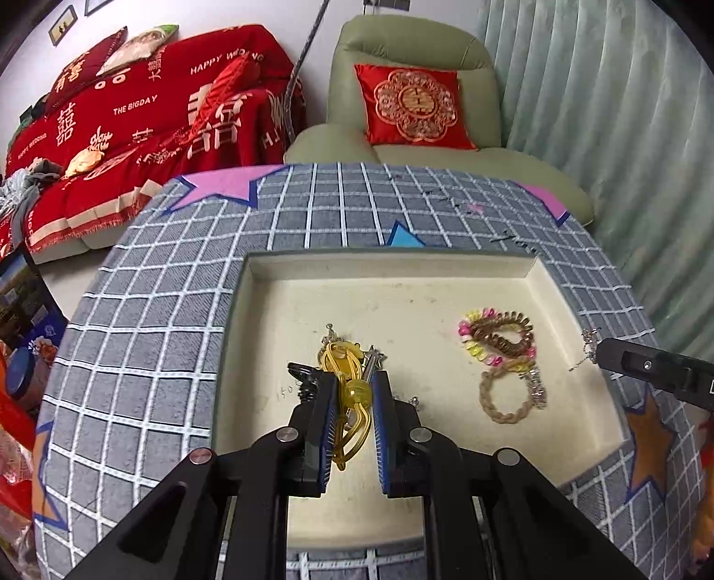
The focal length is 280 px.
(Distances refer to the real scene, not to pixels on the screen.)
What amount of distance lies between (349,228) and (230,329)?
0.605ft

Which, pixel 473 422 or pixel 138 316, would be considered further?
pixel 138 316

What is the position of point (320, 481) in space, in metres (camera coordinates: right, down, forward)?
(-0.010, 0.051, 0.064)

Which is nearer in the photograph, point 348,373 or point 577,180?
point 348,373

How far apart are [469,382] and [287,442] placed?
0.158m

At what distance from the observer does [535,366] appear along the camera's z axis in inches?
7.92

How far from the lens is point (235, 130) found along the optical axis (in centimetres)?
68.3

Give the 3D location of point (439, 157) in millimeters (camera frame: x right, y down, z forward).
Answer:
(262, -426, 814)

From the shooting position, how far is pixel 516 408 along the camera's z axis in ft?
0.574

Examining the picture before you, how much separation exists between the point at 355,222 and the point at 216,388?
0.238 metres

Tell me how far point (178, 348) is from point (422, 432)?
202 mm

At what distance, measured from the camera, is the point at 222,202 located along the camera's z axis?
0.349m

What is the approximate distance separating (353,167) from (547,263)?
1.089 feet

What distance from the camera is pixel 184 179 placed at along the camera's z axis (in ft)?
1.339

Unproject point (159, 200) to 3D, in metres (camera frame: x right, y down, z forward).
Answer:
(-0.310, -0.146, 0.355)

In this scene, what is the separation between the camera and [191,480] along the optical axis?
0.170 ft

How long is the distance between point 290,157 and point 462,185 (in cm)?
41.9

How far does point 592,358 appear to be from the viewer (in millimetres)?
126

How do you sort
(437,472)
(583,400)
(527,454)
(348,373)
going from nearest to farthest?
(437,472)
(348,373)
(527,454)
(583,400)

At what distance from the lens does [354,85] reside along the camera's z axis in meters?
0.898

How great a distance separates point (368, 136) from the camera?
0.902 meters

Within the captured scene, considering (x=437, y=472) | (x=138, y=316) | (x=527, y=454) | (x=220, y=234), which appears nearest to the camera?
(x=437, y=472)

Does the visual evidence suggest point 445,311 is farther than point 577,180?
No
